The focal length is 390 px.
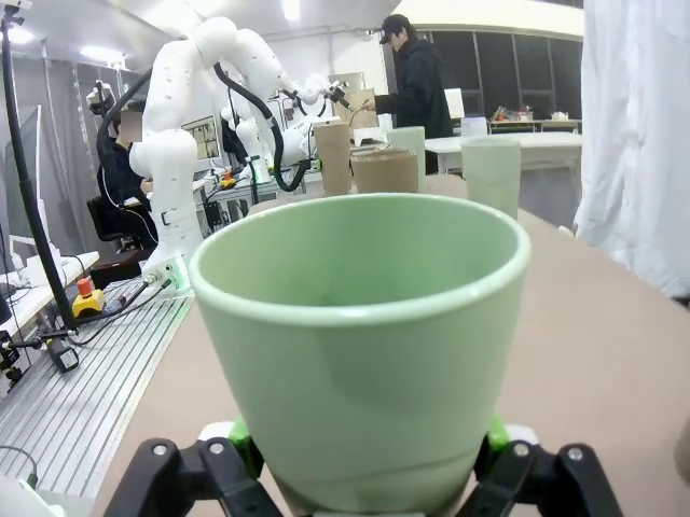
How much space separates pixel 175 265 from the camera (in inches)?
35.91

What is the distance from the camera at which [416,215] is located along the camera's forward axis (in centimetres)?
11.6

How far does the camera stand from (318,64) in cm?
468.8

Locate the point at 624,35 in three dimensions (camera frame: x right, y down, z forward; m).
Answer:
(0.525, -0.427, 0.481)

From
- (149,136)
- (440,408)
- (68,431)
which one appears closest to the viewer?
(440,408)

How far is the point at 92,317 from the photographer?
0.88m

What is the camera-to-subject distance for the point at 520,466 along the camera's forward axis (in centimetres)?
8.1

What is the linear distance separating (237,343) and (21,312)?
103.2 centimetres

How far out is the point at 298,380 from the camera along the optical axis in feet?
0.21

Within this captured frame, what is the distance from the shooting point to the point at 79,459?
44.2 cm

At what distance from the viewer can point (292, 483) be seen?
86mm

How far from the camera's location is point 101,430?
1.643ft

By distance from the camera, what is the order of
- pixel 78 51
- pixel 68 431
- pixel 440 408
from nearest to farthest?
pixel 440 408
pixel 68 431
pixel 78 51

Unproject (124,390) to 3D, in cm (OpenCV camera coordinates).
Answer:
(-36.8, 21.1, 59.8)

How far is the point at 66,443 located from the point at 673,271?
102.8 centimetres

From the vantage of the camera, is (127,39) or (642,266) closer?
(642,266)

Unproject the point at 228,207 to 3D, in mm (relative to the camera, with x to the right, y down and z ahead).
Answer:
(-698, -400, 2460)

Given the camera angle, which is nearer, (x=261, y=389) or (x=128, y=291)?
(x=261, y=389)

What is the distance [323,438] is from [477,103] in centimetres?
553.5

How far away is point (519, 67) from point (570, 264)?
17.732 feet

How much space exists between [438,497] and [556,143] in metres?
2.06

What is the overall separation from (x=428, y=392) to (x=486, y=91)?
5591mm

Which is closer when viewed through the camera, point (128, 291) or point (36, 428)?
point (36, 428)
